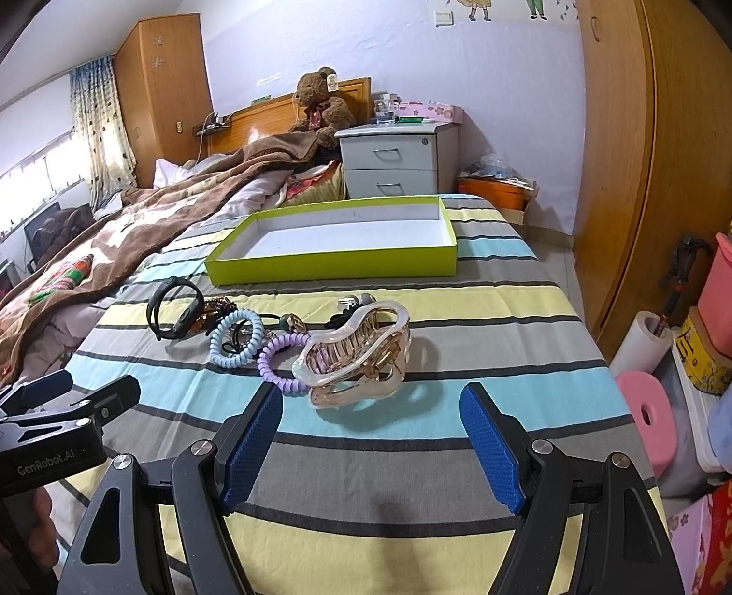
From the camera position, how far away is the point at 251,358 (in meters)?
0.22

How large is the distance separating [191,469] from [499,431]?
0.295ft

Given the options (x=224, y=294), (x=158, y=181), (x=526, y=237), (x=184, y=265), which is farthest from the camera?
(x=158, y=181)

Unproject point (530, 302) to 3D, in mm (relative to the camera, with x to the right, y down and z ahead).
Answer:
(147, 3, 238)

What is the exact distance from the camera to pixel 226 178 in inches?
43.89

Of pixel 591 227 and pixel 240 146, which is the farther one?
pixel 240 146

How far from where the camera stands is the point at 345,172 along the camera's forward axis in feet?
3.76

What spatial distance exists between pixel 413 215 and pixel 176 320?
0.33 meters

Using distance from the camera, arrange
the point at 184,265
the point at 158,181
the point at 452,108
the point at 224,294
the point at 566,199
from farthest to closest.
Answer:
the point at 158,181
the point at 566,199
the point at 452,108
the point at 184,265
the point at 224,294

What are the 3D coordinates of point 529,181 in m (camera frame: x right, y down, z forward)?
(0.775, -0.563, 1.192)

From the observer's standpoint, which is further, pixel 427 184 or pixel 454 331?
pixel 427 184

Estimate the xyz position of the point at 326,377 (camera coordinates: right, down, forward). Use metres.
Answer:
(-0.022, 0.045, 0.161)

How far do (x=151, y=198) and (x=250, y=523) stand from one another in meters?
1.81

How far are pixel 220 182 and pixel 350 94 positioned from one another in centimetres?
78.9

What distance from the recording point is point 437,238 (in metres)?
0.35

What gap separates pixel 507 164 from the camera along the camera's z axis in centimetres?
119.6

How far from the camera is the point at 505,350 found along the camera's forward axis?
200 millimetres

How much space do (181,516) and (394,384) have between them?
0.15m

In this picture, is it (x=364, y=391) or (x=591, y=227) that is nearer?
(x=364, y=391)

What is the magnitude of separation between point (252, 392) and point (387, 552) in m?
0.14

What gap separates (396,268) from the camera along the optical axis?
285mm

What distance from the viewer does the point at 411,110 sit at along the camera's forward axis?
3.762 ft

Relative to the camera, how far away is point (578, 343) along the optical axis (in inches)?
7.53
